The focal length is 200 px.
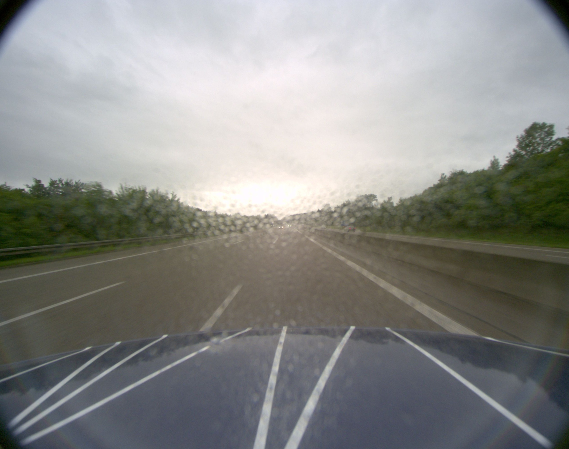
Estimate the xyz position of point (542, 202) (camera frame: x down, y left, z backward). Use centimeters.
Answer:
(-262, -2766, -2153)

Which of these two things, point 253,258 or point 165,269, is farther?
point 253,258

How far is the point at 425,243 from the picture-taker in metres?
18.5

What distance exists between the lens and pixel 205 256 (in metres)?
11.4

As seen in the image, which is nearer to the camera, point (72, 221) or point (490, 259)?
point (490, 259)

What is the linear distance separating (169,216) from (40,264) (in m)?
17.0

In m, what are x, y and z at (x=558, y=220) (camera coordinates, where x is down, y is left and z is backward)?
(-0.64, -27.09, -19.84)

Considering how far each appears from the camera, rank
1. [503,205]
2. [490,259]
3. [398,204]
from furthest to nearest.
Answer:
[398,204] > [503,205] > [490,259]

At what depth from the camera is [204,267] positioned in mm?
8196

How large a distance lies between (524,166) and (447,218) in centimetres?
1661

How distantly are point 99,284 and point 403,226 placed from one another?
54.5m

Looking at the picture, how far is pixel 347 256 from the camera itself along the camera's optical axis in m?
9.89

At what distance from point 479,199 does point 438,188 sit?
27632mm

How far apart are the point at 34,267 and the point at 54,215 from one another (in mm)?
7631

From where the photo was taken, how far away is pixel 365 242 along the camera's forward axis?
11.9 metres

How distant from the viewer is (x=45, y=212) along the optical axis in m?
13.8

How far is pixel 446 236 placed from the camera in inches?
1275

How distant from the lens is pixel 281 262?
354 inches

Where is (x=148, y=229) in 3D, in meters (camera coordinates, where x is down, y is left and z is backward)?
(0.32, 15.51, -22.56)

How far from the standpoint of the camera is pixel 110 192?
18357 mm

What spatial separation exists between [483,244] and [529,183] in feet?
71.7

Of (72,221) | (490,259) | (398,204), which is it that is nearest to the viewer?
(490,259)
